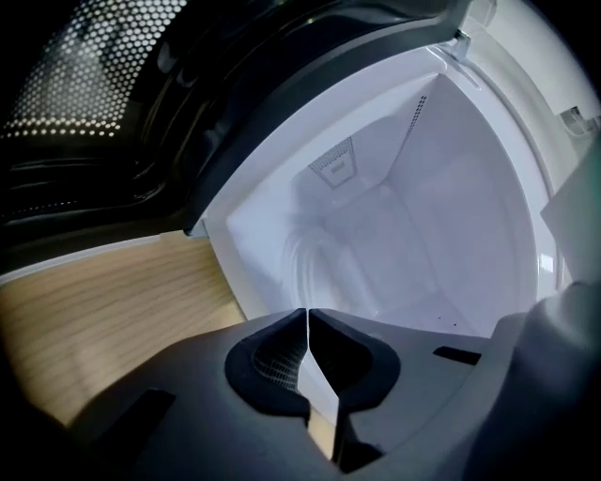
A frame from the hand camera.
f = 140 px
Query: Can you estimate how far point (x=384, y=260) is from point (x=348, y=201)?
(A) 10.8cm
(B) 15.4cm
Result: (B) 15.4cm
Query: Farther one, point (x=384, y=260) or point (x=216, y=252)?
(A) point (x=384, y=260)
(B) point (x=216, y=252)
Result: (A) point (x=384, y=260)
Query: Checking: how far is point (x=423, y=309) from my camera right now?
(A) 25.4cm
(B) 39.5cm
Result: (A) 25.4cm
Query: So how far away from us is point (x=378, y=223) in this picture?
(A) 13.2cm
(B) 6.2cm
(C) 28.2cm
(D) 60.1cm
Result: (C) 28.2cm
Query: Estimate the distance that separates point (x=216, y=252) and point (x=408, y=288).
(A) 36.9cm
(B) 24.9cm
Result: (A) 36.9cm
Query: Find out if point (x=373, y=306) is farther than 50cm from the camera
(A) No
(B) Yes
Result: (A) No
